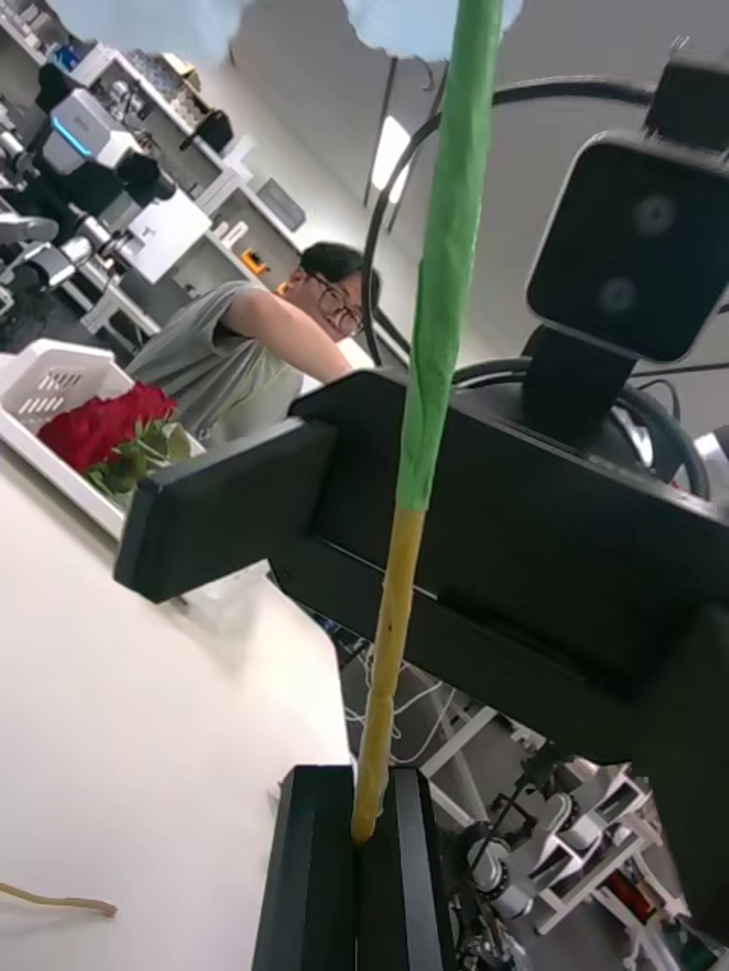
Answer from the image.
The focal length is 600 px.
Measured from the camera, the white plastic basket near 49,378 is seven hundred twenty-six millimetres away.
